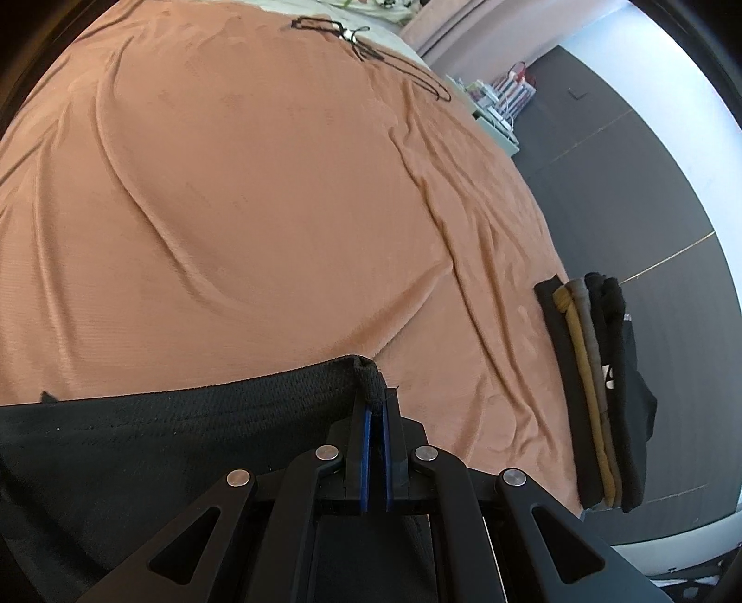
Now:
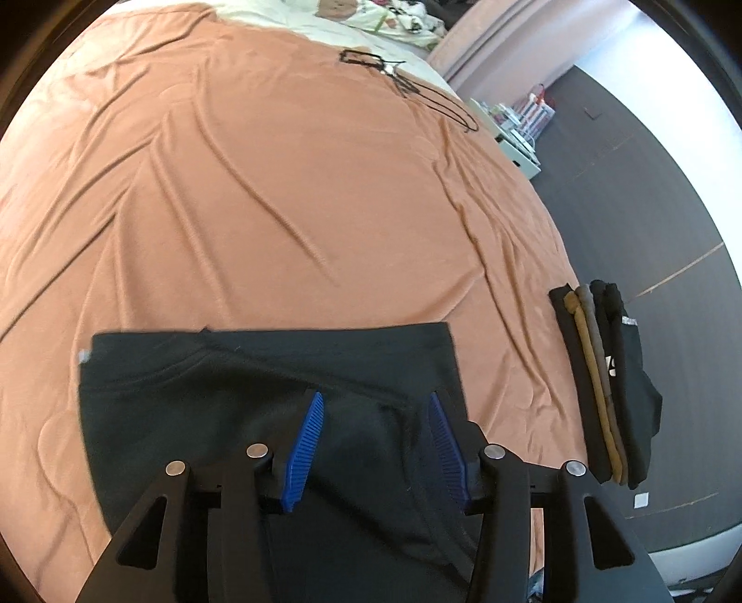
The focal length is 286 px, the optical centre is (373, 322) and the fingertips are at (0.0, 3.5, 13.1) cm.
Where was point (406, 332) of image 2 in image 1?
[309, 376]
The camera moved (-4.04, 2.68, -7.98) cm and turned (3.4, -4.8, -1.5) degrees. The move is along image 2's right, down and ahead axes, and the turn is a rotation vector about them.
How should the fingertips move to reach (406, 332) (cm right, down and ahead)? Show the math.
In image 1: (309, 376)
Lens distortion: small
With the camera's turn undone = (309, 376) rotated by (-3.4, 4.8, 1.5) degrees = (332, 391)
Shift in x = 332 - 406 = -74 px
Pixels from centre = 332 - 373 = -41 px
Depth = (focal length * move right - pixels from centre * move ahead) / shift = (286 * (-4.04) - (-41) * (-7.98)) / (-74) = (-1155.44 - 327.18) / (-74) = -1482.62 / (-74) = 20.0 cm
Right of the camera = (x - centre x) * depth / focal length = (406 - 373) * 20.0 / 286 = 2.3 cm
Down from the camera = (y - centre y) * depth / focal length = (332 - 322) * 20.0 / 286 = 0.7 cm
Offset = (right, down, depth) - fingertips = (2.3, 0.7, 20.0) - (0.0, 3.5, 13.1) = (2.3, -2.8, 6.9) cm
Would closing now pinch that exact spot? no
